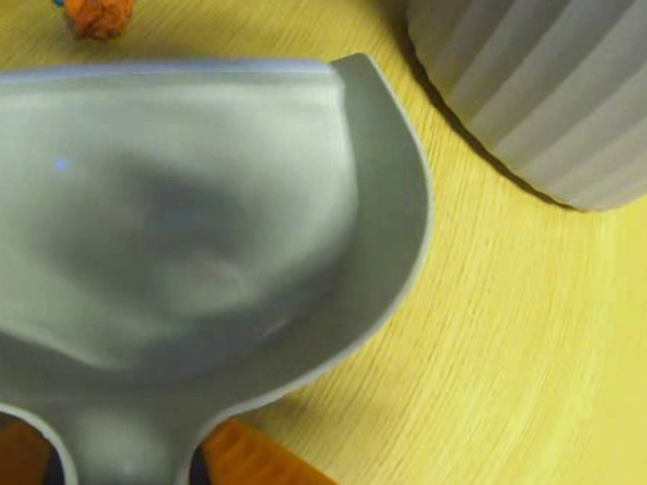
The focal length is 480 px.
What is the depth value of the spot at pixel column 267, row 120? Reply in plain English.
Its depth is about 175 mm.

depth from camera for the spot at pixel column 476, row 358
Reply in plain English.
Its depth is about 187 mm.

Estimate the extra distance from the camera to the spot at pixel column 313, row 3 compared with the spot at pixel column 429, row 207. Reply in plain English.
Depth difference is 89 mm.

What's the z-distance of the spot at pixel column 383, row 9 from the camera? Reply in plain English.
It's 249 mm away.

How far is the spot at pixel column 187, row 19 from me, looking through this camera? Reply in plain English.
Its depth is about 206 mm.

